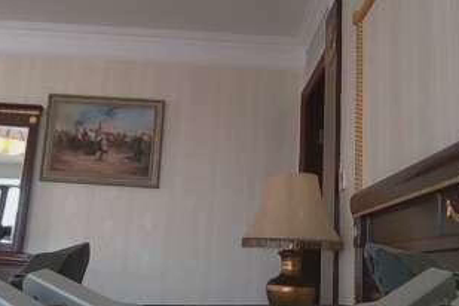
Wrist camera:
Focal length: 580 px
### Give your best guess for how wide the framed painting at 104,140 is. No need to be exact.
0.8 m

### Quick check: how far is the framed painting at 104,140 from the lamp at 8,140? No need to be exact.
0.6 m

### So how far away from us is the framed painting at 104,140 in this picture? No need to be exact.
3.9 m

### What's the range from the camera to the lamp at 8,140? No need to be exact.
3.9 m

